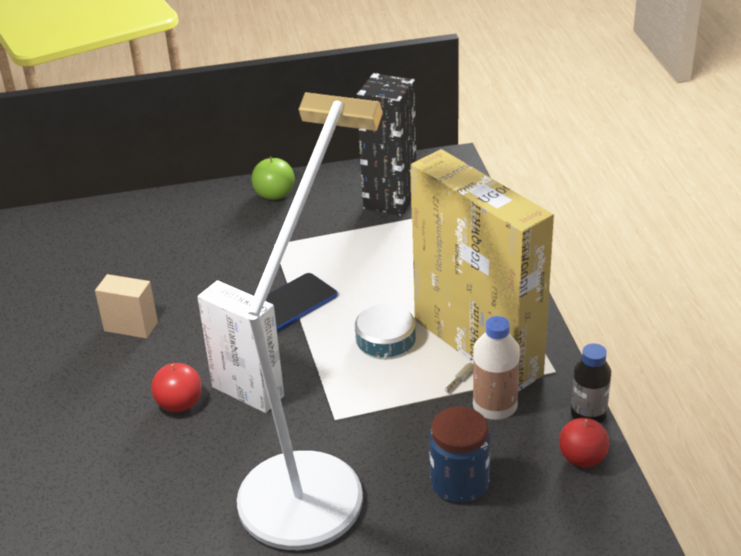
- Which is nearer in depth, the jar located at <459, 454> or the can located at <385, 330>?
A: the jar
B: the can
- A
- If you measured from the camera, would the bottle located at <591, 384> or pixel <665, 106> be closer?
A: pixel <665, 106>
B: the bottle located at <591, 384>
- B
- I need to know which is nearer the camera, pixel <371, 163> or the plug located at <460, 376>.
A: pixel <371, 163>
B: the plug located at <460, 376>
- B
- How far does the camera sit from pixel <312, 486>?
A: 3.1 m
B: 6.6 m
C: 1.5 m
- C
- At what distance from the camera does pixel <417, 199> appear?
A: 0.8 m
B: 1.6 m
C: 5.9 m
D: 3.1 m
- B
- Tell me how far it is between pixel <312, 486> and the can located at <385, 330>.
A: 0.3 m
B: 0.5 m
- A
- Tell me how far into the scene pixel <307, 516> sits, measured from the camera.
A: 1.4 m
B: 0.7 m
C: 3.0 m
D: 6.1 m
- A
